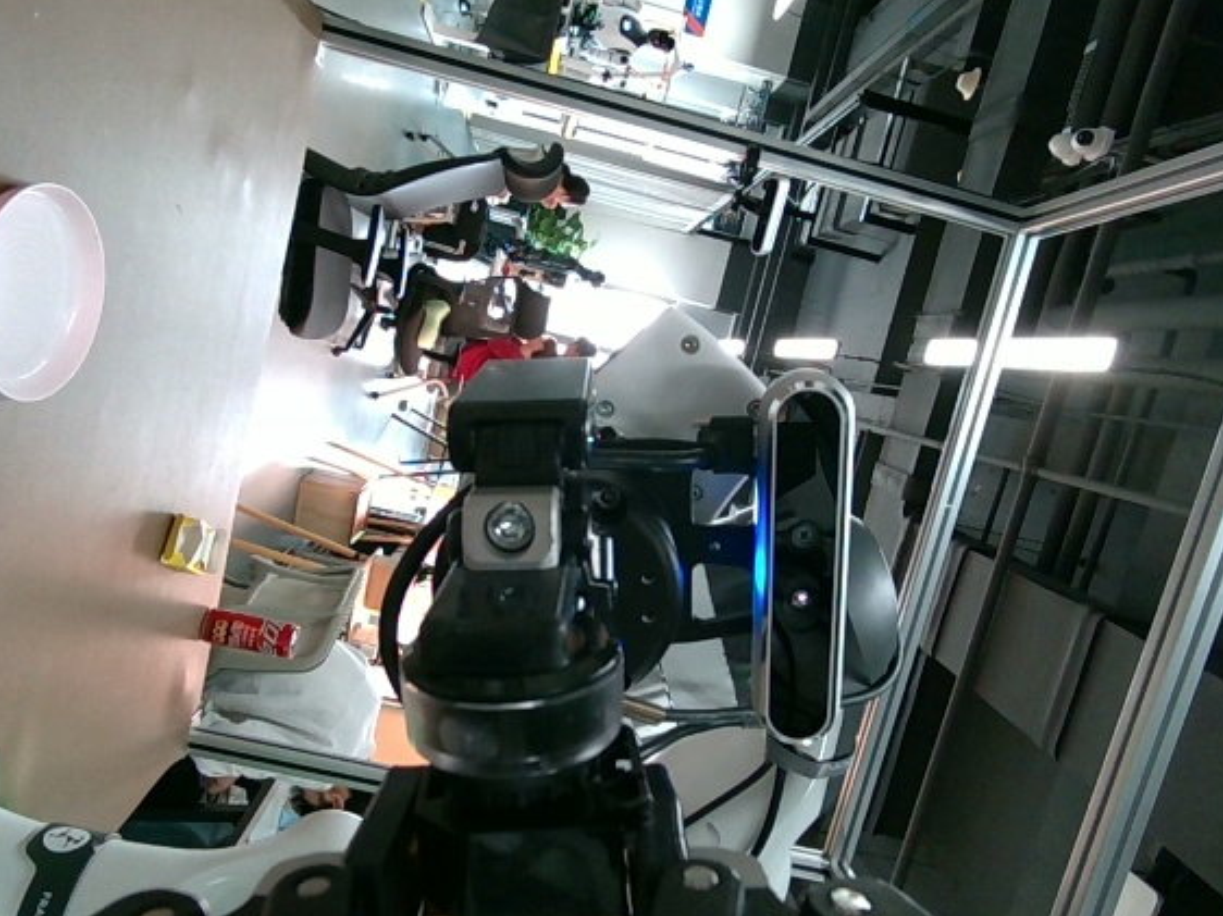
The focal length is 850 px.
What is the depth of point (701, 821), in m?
0.491
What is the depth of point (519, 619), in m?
0.135
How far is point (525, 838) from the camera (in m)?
0.131
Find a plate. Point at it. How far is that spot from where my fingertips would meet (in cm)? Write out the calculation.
Where the fingertips would meet: at (528, 811), depth ≈ 16.4 cm
Plate: at (31, 266), depth ≈ 69.9 cm
Forward = object depth - fingertip depth = 69.9 - 16.4 = 53.5 cm
Right of the fingertips ≈ -45.0 cm
Down from the fingertips ≈ -25.1 cm
Straight-line distance = √(forward² + right² + down²) = √(53.5² + (-45.0)² + (-25.1)²) = 74.3 cm
